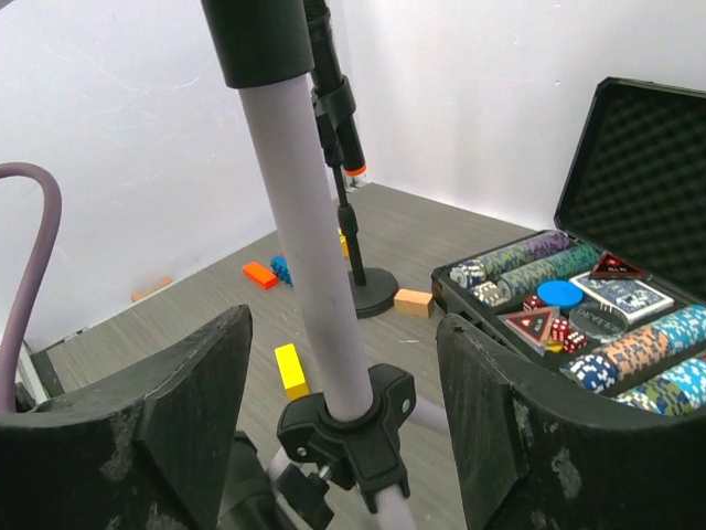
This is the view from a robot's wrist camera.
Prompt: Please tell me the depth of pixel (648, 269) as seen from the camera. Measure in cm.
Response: 57.1 cm

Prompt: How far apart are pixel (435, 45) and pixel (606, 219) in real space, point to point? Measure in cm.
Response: 40.7 cm

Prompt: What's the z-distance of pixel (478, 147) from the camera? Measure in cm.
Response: 83.5 cm

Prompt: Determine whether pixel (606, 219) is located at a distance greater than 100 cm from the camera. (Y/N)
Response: N

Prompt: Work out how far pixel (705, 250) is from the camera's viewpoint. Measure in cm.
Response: 52.8 cm

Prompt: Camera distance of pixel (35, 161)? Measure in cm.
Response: 72.0 cm

